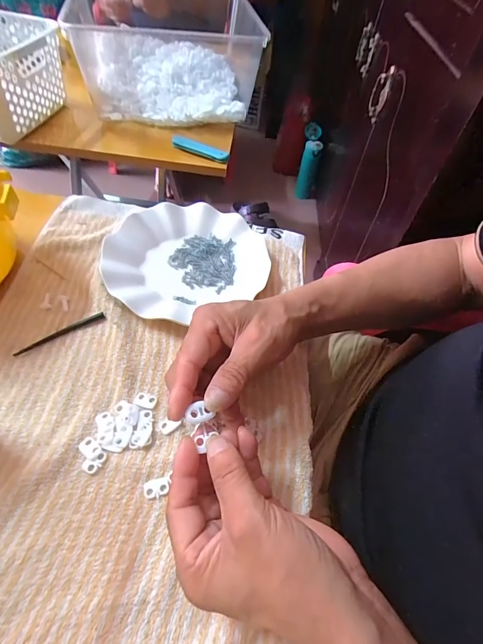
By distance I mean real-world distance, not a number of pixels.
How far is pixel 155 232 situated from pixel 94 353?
0.172m

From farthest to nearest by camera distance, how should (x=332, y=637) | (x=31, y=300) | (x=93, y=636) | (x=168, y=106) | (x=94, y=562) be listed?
(x=168, y=106) → (x=31, y=300) → (x=94, y=562) → (x=93, y=636) → (x=332, y=637)

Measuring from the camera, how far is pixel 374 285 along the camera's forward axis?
13.28 inches

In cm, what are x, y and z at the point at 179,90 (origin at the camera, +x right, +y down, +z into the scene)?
(-11.7, -43.7, 65.4)

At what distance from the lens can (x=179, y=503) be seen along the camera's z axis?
0.216 m

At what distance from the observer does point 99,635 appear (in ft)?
0.708

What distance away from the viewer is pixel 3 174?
1.094 ft

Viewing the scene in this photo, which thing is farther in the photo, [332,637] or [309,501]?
[309,501]

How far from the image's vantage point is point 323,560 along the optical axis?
0.181 metres

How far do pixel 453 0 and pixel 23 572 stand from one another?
720 mm

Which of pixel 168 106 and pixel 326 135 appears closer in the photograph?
pixel 168 106

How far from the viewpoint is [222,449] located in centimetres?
22.4

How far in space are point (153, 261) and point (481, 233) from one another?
1.114ft

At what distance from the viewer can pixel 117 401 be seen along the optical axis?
305 mm

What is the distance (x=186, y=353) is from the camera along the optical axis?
0.833 feet

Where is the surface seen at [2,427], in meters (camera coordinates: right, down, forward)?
(-0.197, 0.086, 0.284)

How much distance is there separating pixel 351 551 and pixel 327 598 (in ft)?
0.150

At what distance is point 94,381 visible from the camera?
1.036 feet

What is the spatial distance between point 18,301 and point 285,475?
31.1 cm

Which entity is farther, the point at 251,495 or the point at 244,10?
the point at 244,10

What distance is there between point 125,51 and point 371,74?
0.589m

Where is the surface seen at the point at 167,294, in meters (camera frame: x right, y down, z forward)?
(-0.081, -0.029, 0.375)

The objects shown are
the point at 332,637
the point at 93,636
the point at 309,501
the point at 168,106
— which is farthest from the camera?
the point at 168,106
